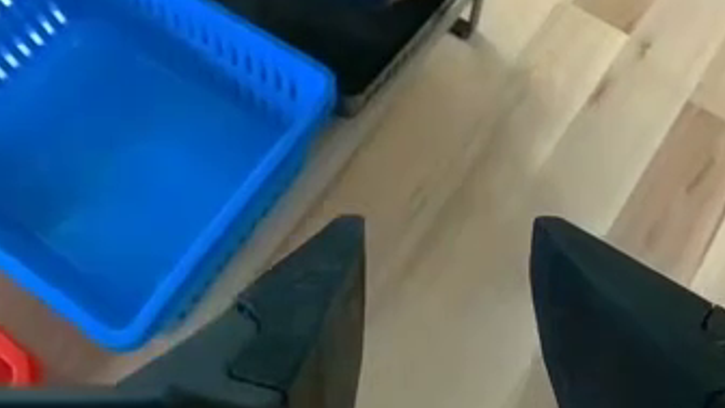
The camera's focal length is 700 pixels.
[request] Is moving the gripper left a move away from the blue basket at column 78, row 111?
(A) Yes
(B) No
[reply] B
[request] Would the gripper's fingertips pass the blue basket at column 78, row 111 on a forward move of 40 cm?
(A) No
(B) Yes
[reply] B
